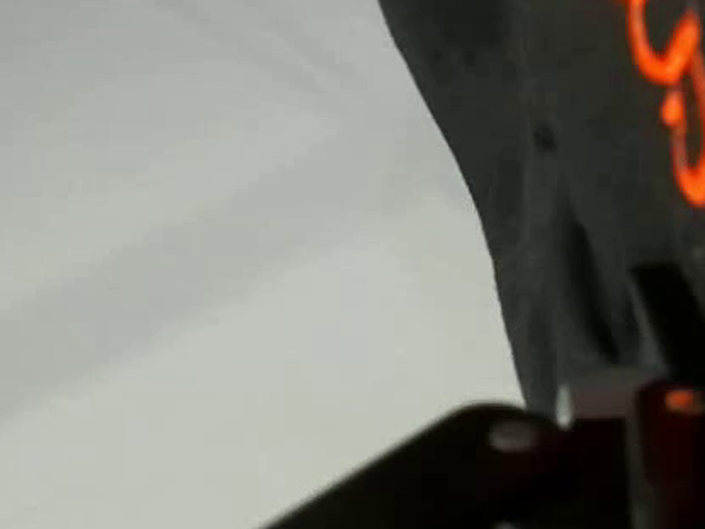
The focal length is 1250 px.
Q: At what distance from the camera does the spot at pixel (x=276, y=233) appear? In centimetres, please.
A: I'd estimate 78.1cm.
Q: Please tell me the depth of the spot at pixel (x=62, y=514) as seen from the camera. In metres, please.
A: That's 0.709m.
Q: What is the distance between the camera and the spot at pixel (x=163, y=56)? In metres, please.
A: The spot at pixel (x=163, y=56) sits about 0.869m away.
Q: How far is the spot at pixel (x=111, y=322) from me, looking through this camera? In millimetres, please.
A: Roughly 766mm from the viewpoint.
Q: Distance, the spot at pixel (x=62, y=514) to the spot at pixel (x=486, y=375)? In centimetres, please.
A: Looks like 24.7cm.
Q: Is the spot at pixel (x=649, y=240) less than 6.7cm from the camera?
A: No
